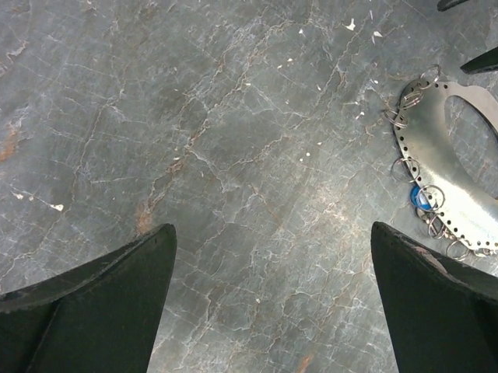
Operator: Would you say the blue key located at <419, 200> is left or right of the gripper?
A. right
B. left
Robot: A
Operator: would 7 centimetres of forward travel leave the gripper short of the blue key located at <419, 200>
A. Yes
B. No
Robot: A
